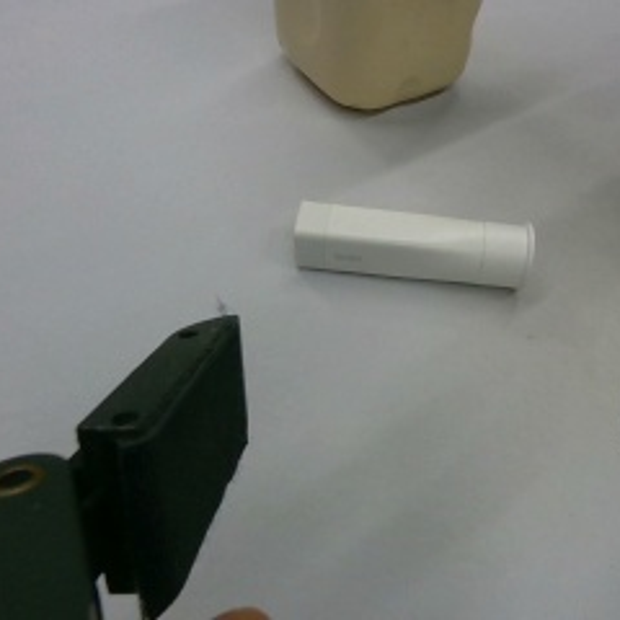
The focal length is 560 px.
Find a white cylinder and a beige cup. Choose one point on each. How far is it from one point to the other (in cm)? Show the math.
White cylinder: at (357, 238), depth ≈ 20.7 cm
Beige cup: at (378, 50), depth ≈ 25.1 cm
Gap in the image plane ≈ 9.1 cm
Depth gap = 25.1 - 20.7 = 4.4 cm
Straight-line distance = sqrt(gap in the image plane^2 + depth gap^2) = sqrt(9.1^2 + 4.4^2) = 10.1 cm
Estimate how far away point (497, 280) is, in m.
0.215
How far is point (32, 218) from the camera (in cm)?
22.1
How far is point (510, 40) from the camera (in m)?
0.355
